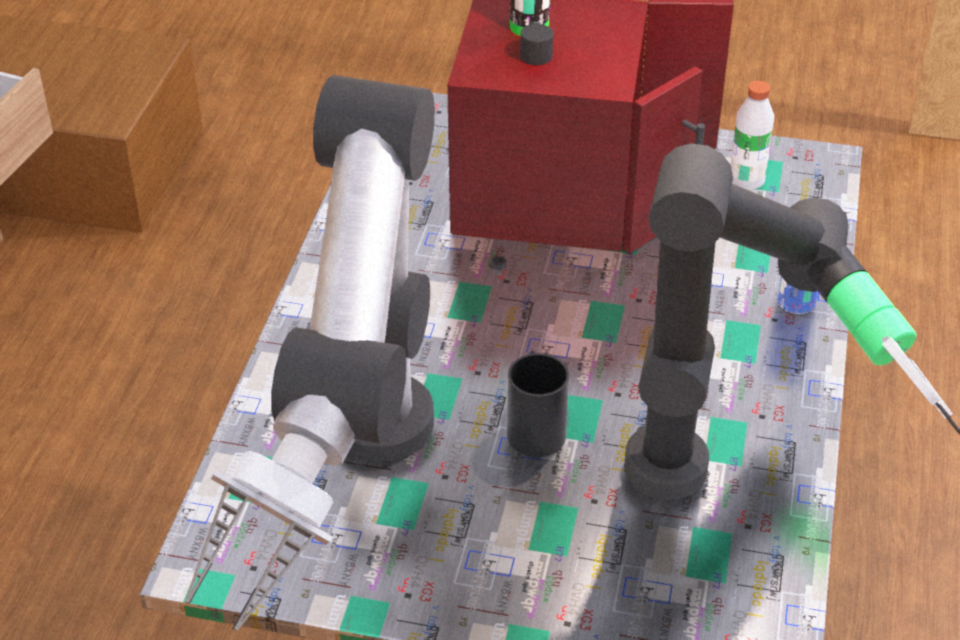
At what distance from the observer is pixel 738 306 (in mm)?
2237

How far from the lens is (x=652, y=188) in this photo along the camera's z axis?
7.441 ft

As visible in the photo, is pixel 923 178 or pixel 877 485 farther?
pixel 923 178

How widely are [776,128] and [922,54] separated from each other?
18.94 inches

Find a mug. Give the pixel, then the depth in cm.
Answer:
(533, 412), 197.8 cm

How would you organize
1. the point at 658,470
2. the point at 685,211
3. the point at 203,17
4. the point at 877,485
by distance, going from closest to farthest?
1. the point at 685,211
2. the point at 658,470
3. the point at 877,485
4. the point at 203,17

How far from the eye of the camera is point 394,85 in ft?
5.855

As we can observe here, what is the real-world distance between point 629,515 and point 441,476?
23.7cm

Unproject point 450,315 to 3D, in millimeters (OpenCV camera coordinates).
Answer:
(-40, -6, 2225)

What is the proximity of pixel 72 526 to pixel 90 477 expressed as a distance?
4.40 inches

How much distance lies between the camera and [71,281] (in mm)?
3233

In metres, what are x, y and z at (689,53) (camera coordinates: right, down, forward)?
(0.307, -0.391, 2.383)

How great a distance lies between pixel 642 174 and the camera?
2.230 metres

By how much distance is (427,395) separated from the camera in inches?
81.24

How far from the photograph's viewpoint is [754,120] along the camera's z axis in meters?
2.347

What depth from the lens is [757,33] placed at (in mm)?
3886

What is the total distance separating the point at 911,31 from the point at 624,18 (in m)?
1.817

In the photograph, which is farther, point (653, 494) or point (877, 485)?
point (877, 485)
